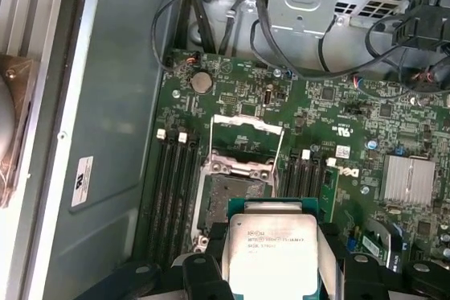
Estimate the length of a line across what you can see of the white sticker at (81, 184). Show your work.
Actual span ≈ 3.1 cm
Edges: (78, 205), (87, 157)
Span in the image = √((87 - 78)² + (205 - 157)²) = 49 px
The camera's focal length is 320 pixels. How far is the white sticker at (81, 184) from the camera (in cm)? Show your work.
Depth = focal length × actual span / span in the image = 320 × 3.1 / 49 = 20.2 cm
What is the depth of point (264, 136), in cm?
30.9
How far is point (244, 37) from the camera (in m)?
0.33
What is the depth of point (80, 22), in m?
0.16
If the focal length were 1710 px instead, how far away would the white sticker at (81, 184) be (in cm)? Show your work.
Depth = focal length × actual span / span in the image = 1710 × 3.1 / 49 = 108.2 cm
